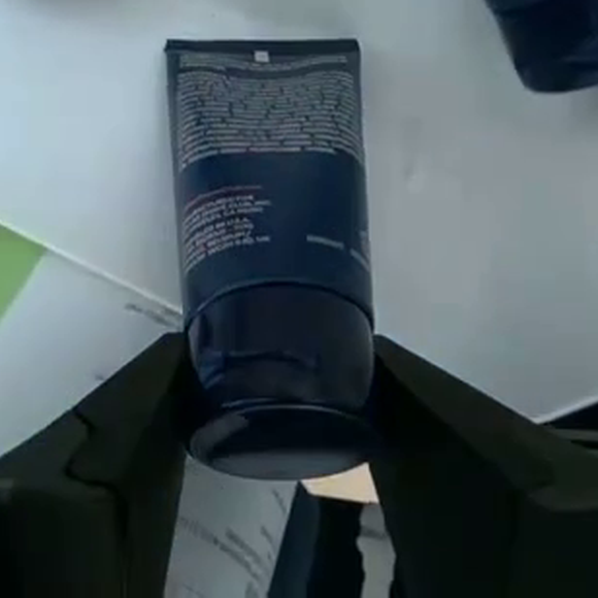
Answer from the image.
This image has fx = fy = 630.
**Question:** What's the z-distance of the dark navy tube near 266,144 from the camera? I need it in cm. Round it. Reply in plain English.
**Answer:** In camera coordinates, the dark navy tube near 266,144 has a depth of 10 cm.

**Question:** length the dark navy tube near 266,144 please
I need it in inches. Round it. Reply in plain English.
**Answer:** Physically, the dark navy tube near 266,144 is about 3 in in length.

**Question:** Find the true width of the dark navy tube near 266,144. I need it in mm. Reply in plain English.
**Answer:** Edge to edge, the dark navy tube near 266,144 spans 29 mm.

